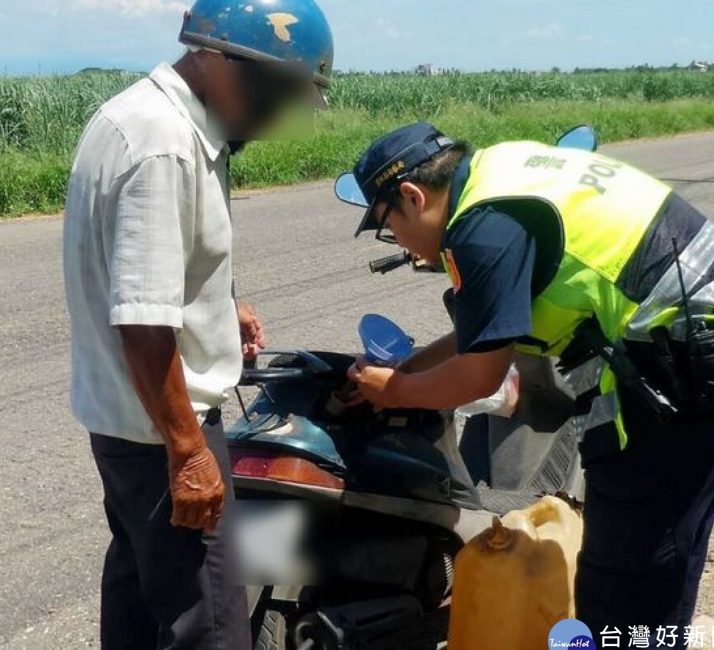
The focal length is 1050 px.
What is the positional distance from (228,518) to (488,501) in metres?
1.24

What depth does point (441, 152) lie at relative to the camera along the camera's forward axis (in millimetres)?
2473

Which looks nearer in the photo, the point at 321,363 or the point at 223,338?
the point at 223,338

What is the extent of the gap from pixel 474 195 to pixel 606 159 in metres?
0.47

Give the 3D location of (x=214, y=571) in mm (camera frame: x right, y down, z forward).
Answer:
(-314, 542, 2322)

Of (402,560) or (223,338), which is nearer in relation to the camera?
(223,338)

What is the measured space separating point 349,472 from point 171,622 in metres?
0.67

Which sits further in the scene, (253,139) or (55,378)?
(55,378)

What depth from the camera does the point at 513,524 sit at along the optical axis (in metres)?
2.91

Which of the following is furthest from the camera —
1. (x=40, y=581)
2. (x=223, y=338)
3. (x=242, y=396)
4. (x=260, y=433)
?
(x=242, y=396)

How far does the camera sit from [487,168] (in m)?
2.39

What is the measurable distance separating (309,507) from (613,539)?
0.77 metres

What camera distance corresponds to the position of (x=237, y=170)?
47.5 feet

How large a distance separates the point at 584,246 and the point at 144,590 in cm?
123

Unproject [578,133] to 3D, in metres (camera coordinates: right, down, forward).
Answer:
(0.67, -0.58, 3.16)

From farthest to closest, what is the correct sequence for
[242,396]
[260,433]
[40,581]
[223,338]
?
1. [242,396]
2. [40,581]
3. [260,433]
4. [223,338]

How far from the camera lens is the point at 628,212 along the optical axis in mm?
2396

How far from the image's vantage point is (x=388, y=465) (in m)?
2.86

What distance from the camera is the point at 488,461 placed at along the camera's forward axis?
146 inches

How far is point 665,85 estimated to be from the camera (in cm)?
4007

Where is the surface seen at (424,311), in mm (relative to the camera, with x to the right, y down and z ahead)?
(463, -91, 7172)

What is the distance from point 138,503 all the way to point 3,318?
5.07 meters

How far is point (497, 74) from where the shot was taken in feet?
119
